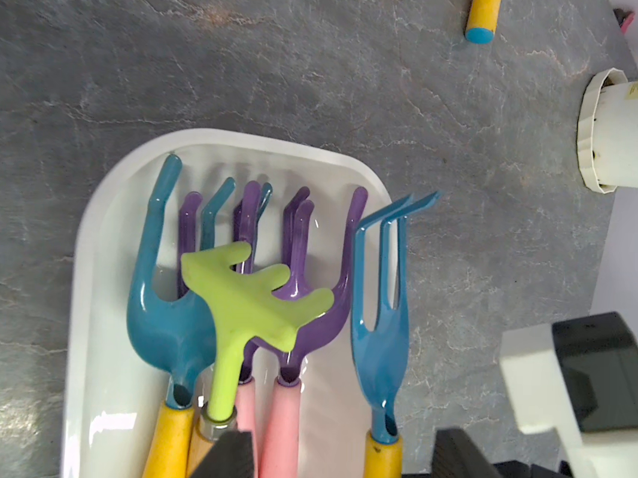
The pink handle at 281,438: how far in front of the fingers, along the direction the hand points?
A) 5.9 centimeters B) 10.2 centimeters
B
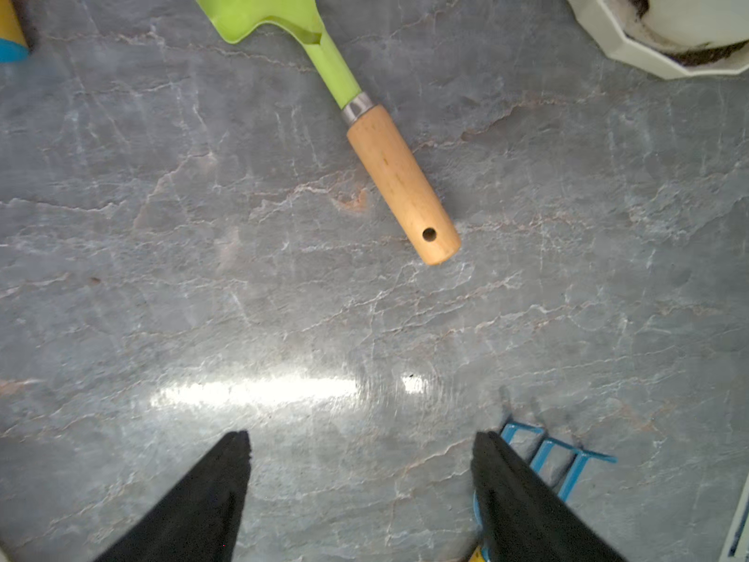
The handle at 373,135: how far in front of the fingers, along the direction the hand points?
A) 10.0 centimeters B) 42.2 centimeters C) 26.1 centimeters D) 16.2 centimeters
A
